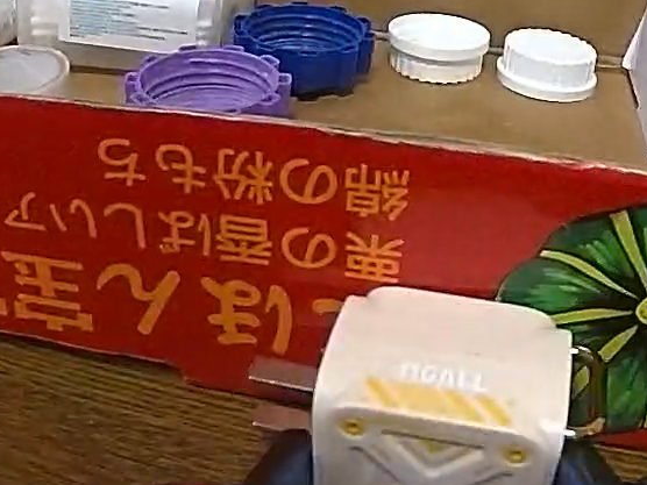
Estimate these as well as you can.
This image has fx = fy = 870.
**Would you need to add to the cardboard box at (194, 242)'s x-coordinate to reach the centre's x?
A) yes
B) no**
A)

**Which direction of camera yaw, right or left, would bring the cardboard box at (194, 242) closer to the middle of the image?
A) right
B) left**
B)

